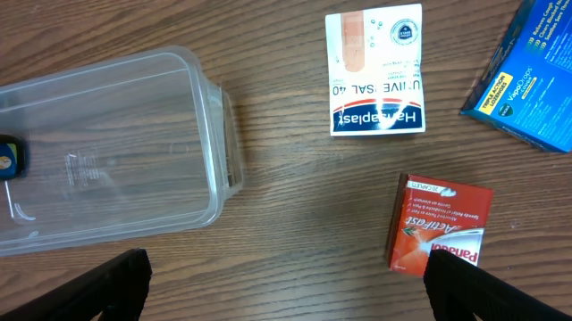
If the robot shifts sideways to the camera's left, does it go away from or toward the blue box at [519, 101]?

away from

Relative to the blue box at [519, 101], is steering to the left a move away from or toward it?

away from

